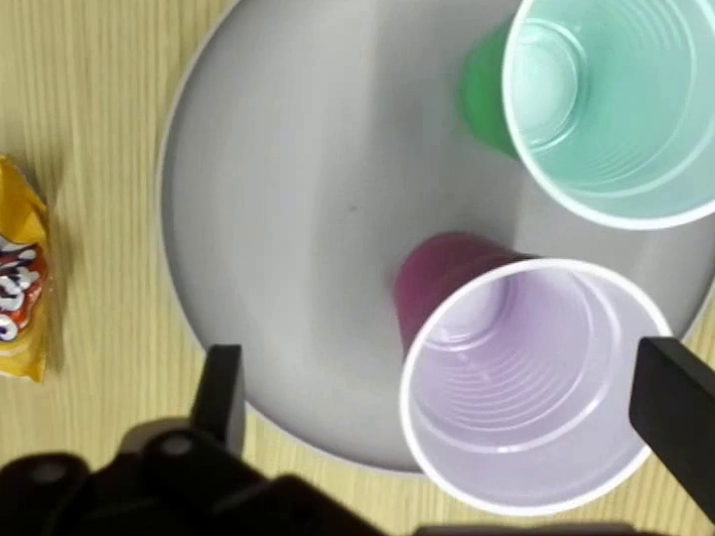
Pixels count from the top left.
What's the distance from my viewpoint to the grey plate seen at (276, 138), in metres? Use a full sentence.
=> From where the picture was taken, the grey plate seen at (276, 138) is about 0.338 metres away.
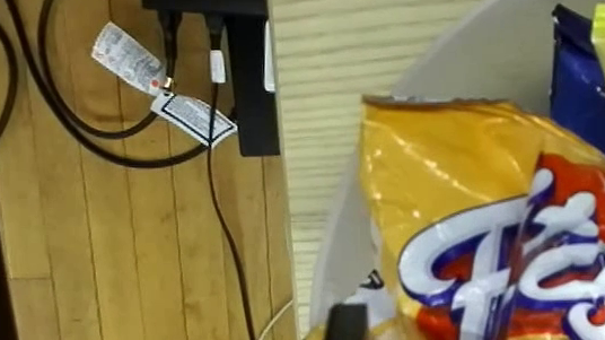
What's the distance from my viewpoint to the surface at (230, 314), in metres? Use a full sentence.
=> From where the picture was taken, the surface at (230, 314) is about 1.172 metres away.
